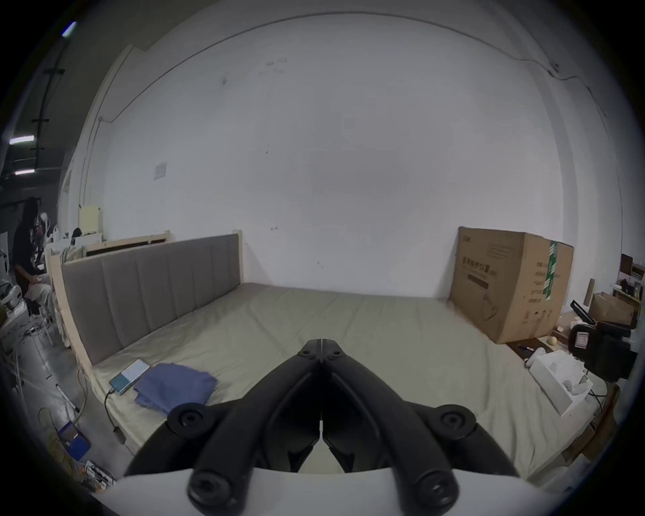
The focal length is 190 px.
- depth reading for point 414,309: 38.2 inches.
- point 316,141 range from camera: 44.4 inches.
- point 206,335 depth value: 25.1 inches.
